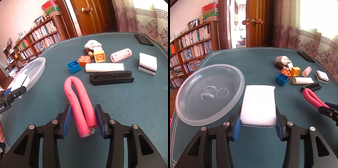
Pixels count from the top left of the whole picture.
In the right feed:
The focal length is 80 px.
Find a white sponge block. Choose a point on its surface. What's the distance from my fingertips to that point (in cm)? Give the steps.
Where the fingertips would meet: at (257, 109), depth ≈ 13.1 cm
White sponge block: at (259, 99), depth ≈ 10.7 cm
Ahead = object depth - fingertip depth = 10.7 - 13.1 = -2.4 cm
Right of the fingertips ≈ 0.2 cm
Down from the fingertips ≈ -1.9 cm
Distance = √(ahead² + right² + down²) = √((-2.4)² + 0.2² + (-1.9)²) = 3.1 cm
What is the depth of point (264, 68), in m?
0.311
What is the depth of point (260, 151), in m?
0.112
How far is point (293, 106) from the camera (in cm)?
18.7
